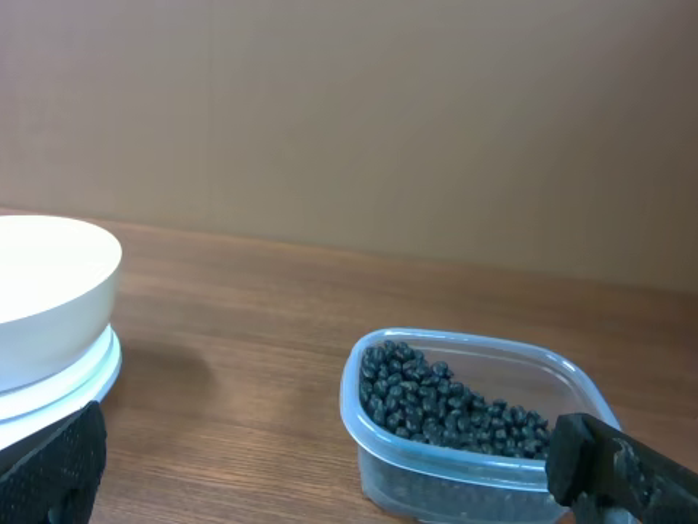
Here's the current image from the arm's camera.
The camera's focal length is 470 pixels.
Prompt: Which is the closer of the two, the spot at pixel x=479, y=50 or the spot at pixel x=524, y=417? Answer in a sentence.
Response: Of the spot at pixel x=479, y=50 and the spot at pixel x=524, y=417, the camera is closer to the spot at pixel x=524, y=417.

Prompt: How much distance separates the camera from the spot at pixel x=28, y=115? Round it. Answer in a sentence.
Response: The z-distance from the camera to the spot at pixel x=28, y=115 is 59 cm.

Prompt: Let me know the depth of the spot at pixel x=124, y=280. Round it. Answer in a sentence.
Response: The camera sees the spot at pixel x=124, y=280 at a depth of 50 cm.

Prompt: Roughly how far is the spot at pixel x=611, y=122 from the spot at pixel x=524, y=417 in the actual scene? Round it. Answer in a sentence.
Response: From the spot at pixel x=611, y=122 to the spot at pixel x=524, y=417 it is 40 cm.

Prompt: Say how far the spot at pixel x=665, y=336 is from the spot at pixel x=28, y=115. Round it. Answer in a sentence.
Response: From the spot at pixel x=665, y=336 to the spot at pixel x=28, y=115 it is 81 cm.

